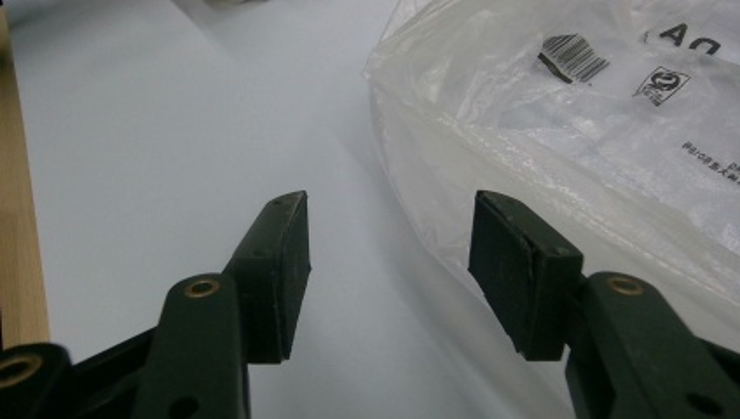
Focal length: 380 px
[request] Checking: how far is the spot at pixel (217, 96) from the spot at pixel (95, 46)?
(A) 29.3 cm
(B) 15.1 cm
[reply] (B) 15.1 cm
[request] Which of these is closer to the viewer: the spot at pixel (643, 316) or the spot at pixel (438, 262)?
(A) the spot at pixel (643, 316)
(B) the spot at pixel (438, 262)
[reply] (A) the spot at pixel (643, 316)
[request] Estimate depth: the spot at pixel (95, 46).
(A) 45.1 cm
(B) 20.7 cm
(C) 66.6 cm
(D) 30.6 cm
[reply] (D) 30.6 cm
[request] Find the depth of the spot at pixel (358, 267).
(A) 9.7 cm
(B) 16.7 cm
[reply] (B) 16.7 cm
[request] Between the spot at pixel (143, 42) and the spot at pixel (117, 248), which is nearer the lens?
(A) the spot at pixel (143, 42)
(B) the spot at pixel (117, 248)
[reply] (B) the spot at pixel (117, 248)
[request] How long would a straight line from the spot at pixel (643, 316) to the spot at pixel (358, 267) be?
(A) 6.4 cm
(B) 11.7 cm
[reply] (B) 11.7 cm
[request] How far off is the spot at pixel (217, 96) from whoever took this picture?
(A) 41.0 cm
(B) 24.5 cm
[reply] (B) 24.5 cm
